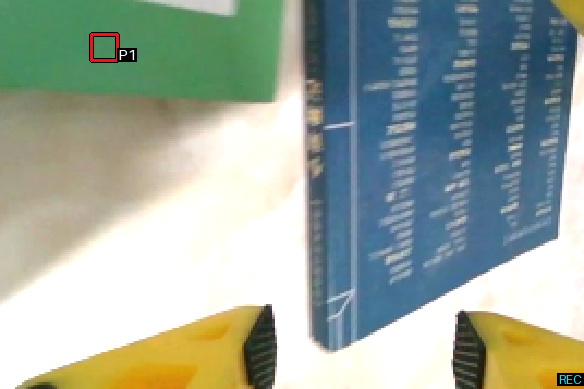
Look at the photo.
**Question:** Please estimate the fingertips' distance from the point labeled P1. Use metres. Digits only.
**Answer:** 0.07

